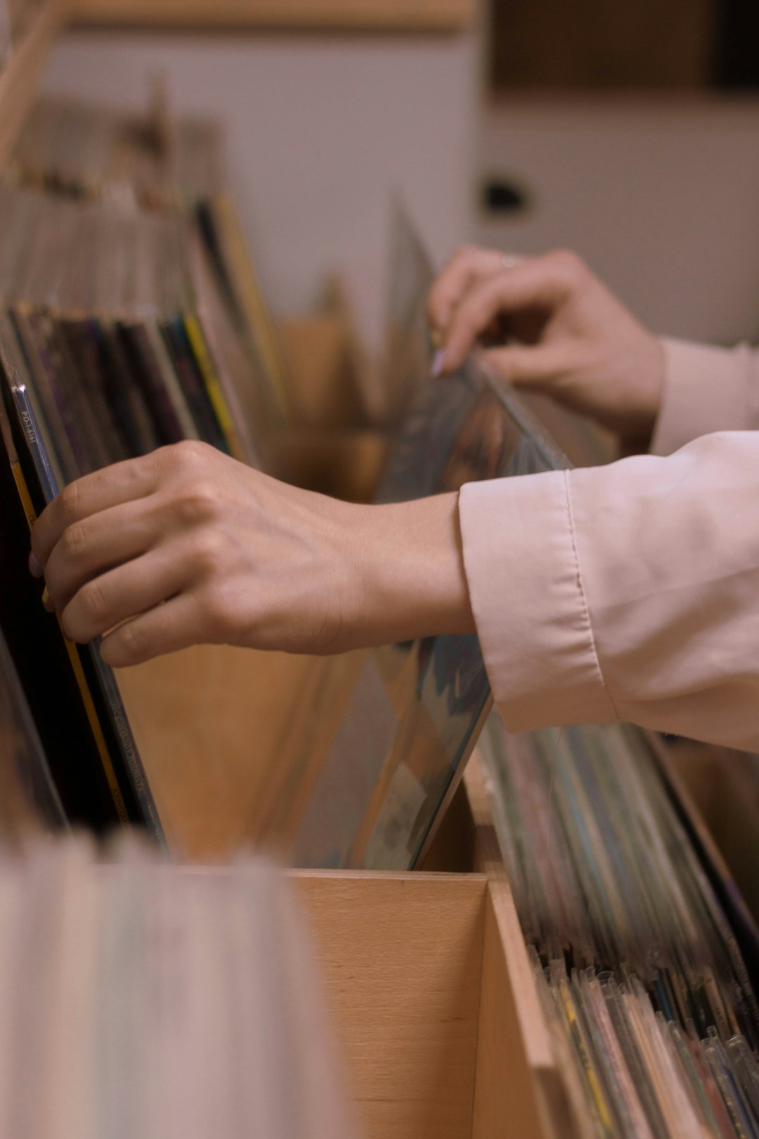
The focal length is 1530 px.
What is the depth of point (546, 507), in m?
0.641
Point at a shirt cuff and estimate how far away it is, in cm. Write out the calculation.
Location: (531, 602)
Endpoints: (504, 479), (556, 725)
Size in pixels = sqrt((556 - 504)^2 + (725 - 479)^2) = 251 px
True size ≈ 10.5 cm
Depth = focal length * true size / size in pixels = 1530 * 10.5 / 251 = 64.0 cm
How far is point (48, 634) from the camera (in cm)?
66.3
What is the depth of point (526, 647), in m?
0.637
